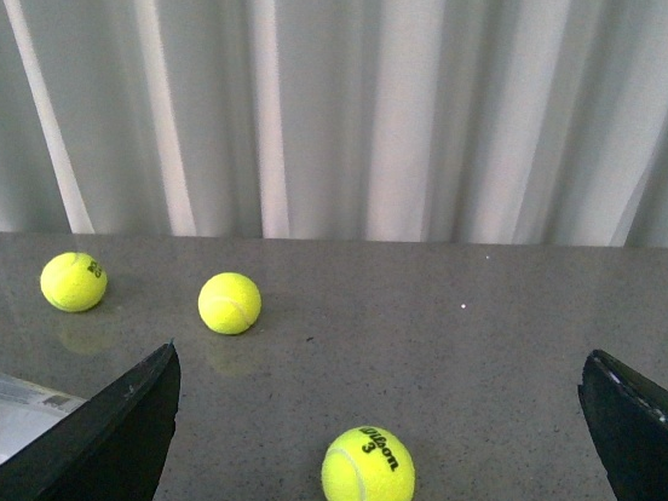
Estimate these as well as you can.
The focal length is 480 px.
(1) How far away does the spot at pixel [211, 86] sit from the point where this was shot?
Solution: 64.3 cm or so.
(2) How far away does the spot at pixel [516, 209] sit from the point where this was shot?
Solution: 70.6 cm or so.
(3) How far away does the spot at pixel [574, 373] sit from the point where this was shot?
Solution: 49.1 cm or so.
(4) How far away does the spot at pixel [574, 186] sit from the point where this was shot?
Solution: 71.3 cm or so.
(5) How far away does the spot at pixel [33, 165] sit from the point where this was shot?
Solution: 71.2 cm or so.
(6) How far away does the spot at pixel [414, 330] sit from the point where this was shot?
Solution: 54.5 cm or so.
